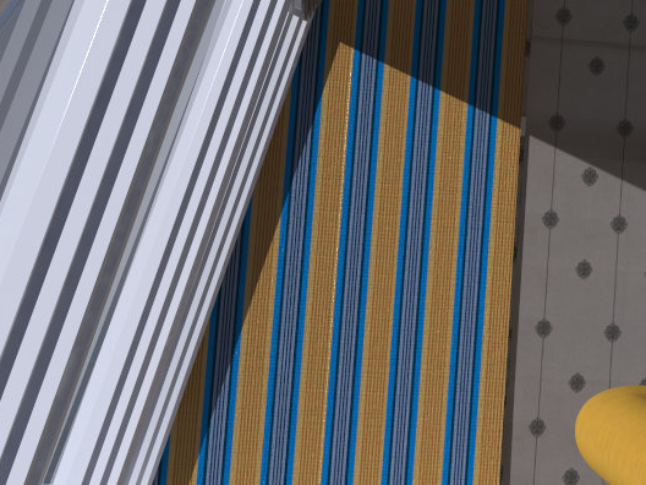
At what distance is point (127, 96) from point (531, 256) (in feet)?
10.9

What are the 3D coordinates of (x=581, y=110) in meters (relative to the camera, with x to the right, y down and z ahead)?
(1.14, -0.58, 4.69)

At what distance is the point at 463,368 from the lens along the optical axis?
4.66 m

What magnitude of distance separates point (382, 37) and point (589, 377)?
1734 mm

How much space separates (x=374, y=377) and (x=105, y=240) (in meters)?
3.14

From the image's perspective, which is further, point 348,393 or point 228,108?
point 348,393

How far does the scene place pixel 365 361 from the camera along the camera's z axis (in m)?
4.65

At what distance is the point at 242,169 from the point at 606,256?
1.63 metres

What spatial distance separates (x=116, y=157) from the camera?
161 centimetres

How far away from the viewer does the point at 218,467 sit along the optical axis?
183 inches

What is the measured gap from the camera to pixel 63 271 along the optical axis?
1602 mm

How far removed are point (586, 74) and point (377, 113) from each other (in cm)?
95

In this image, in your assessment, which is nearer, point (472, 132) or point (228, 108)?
point (228, 108)

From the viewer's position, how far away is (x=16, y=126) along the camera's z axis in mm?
21501

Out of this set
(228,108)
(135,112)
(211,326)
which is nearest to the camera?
(135,112)

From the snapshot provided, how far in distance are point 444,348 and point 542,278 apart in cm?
53

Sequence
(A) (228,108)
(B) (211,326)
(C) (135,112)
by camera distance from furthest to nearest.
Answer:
(B) (211,326) → (A) (228,108) → (C) (135,112)

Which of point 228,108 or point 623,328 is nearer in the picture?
point 228,108

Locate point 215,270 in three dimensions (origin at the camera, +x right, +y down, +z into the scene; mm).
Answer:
(-436, 110, 4540)

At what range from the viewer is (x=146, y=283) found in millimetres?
3095

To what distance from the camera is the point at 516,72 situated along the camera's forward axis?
4652 millimetres

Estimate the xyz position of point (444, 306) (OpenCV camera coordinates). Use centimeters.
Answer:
(52, 28, 466)

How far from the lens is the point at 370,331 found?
4.65 meters
